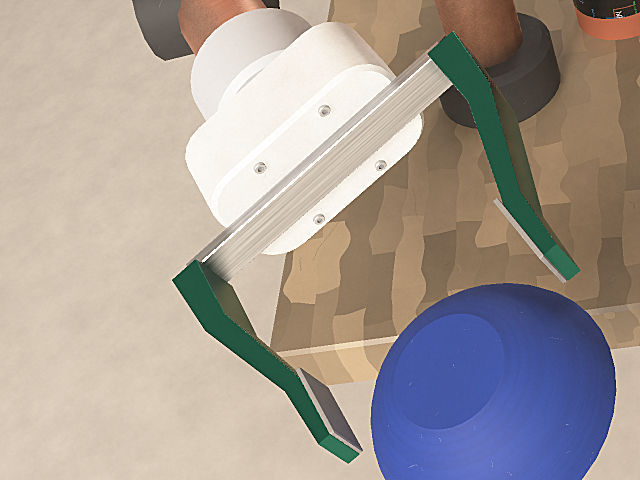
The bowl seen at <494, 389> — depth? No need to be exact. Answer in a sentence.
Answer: The camera sees the bowl seen at <494, 389> at a depth of 16 in.
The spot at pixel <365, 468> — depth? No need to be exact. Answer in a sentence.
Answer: The camera sees the spot at pixel <365, 468> at a depth of 56 in.
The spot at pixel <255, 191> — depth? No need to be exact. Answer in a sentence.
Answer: The camera sees the spot at pixel <255, 191> at a depth of 21 in.
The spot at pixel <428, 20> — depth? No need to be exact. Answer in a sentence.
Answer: The camera sees the spot at pixel <428, 20> at a depth of 32 in.
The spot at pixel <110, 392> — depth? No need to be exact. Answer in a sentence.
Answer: The camera sees the spot at pixel <110, 392> at a depth of 65 in.
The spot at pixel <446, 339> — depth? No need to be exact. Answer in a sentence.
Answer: The camera sees the spot at pixel <446, 339> at a depth of 17 in.
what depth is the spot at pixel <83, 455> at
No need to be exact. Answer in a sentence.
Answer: From where the picture was taken, the spot at pixel <83, 455> is about 62 in away.
